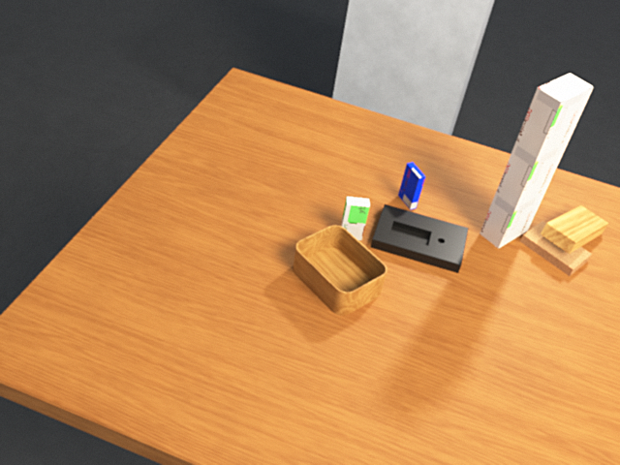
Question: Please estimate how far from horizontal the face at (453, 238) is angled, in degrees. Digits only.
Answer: 0

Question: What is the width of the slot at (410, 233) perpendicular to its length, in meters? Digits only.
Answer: 0.028

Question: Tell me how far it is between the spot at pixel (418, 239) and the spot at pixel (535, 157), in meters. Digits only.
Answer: 0.178

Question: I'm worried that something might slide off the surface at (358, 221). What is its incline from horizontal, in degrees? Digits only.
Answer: 90

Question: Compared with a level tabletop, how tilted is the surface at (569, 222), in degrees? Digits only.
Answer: 11

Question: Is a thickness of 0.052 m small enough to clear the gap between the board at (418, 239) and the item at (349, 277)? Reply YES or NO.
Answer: NO

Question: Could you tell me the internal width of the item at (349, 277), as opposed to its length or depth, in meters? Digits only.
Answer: 0.070

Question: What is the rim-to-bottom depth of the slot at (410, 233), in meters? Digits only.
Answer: 0.008

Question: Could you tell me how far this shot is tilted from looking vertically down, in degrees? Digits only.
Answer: 47

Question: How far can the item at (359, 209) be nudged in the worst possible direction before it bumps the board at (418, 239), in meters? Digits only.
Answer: 0.014

